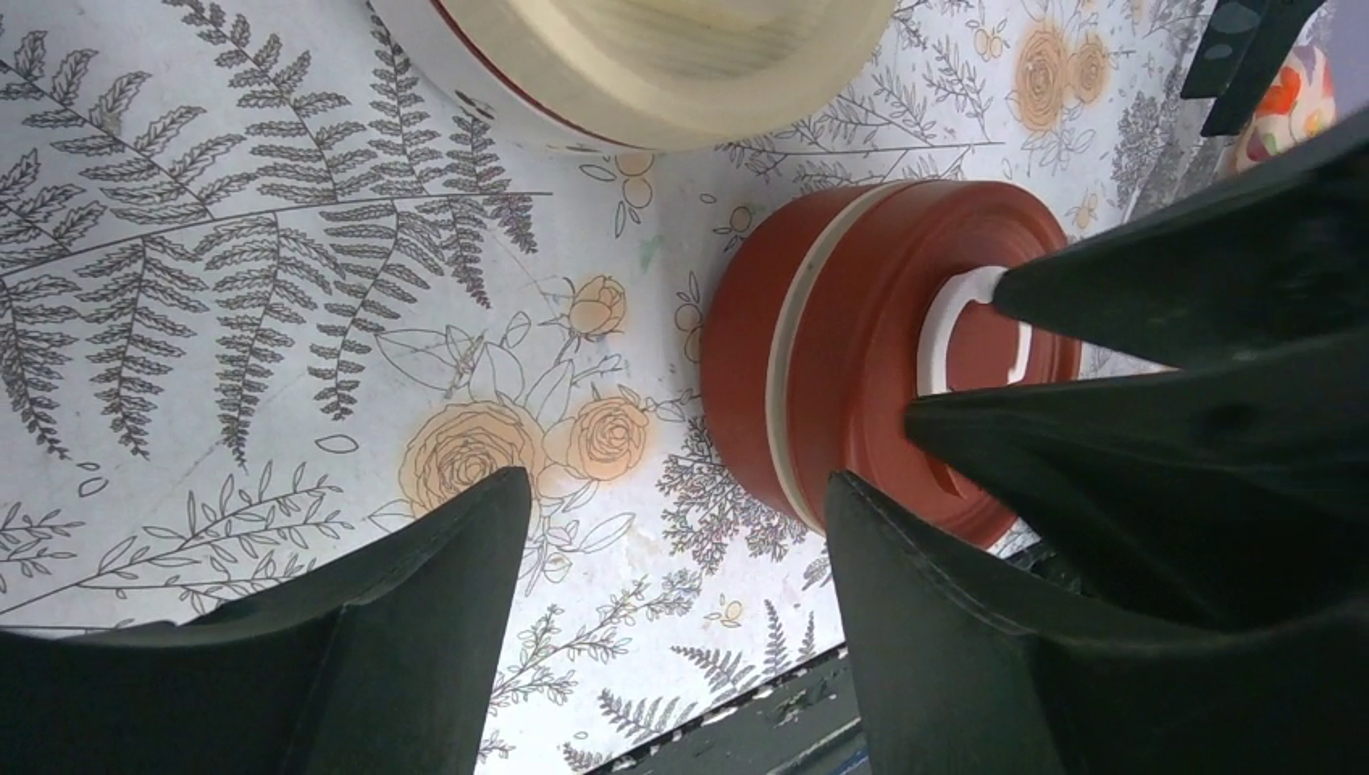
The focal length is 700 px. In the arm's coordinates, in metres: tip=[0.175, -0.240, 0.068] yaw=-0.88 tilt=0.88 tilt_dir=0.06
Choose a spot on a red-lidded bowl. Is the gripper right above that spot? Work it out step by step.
Red-lidded bowl: at (819, 347)
Where the gripper would land: (553, 423)
Gap right in the picture ≈ 0.047 m
Gap up in the picture ≈ 0.024 m
Picture right, in the arm's axes = (cos(yaw), sin(yaw)) = (cos(-0.88), sin(-0.88)) = (0.637, -0.771)
Picture up, in the arm's axes = (-sin(yaw), cos(yaw)) = (0.771, 0.637)
Move = gap right × picture right + gap up × picture up = 0.047 × (0.637, -0.771) + 0.024 × (0.771, 0.637) = (0.048, -0.021) m
Target = tip + move = (0.175, -0.240) + (0.048, -0.021) = (0.223, -0.261) m
Length of the move = √(0.048² + (-0.021)²) = 0.052 m
Lined up (within 0.02 m)? 0.052 ≥ 0.02, so no
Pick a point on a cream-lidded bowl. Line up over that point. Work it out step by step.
Cream-lidded bowl: at (596, 76)
Where the gripper would land: (553, 423)
Gap right in the picture ≈ -0.020 m, ignoring height (the point only appears right of the landing spot because of the viewpoint)
Gap up in the picture ≈ 0.078 m
Picture right, in the arm's axes = (cos(yaw), sin(yaw)) = (cos(-0.88), sin(-0.88)) = (0.637, -0.771)
Picture up, in the arm's axes = (-sin(yaw), cos(yaw)) = (0.771, 0.637)
Move = gap right × picture right + gap up × picture up = -0.020 × (0.637, -0.771) + 0.078 × (0.771, 0.637) = (0.047, 0.065) m
Target = tip + move = (0.175, -0.240) + (0.047, 0.065) = (0.222, -0.175) m
Length of the move = √(0.047² + 0.065²) = 0.080 m
Lined up before the move (within 0.02 m)? 0.080 ≥ 0.02, so no
